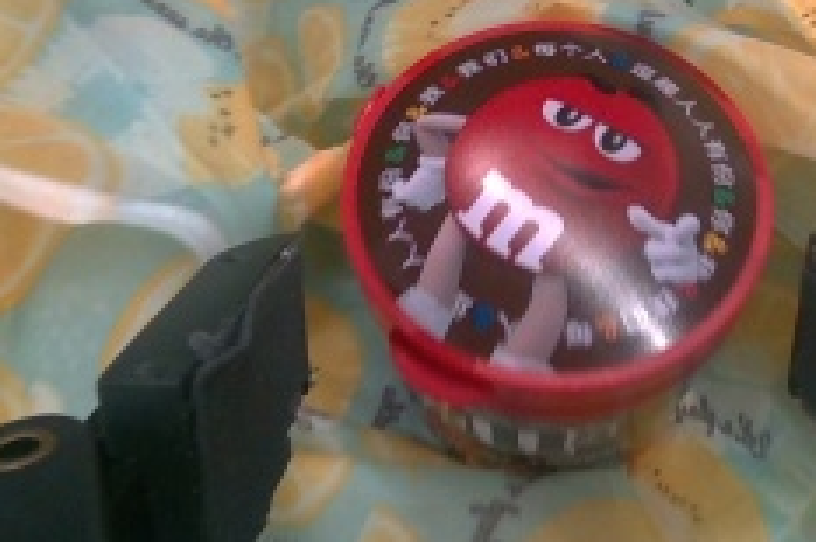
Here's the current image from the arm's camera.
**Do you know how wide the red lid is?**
Approximately 6.2 cm.

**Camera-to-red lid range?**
Approximately 11.0 cm.

